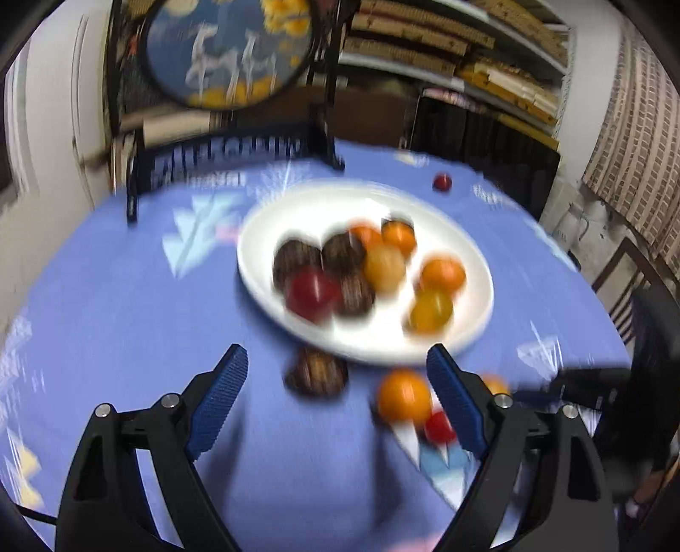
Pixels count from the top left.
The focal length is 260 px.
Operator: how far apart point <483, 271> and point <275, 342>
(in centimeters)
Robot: 21.8 centimeters
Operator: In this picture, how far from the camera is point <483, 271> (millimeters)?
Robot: 248 millimeters
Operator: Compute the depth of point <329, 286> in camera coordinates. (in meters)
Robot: 0.175 meters
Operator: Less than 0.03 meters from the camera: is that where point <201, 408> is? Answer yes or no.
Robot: No
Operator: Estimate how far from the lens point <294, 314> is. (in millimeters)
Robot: 174 millimeters
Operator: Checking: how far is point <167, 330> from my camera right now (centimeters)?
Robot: 18.3 centimeters
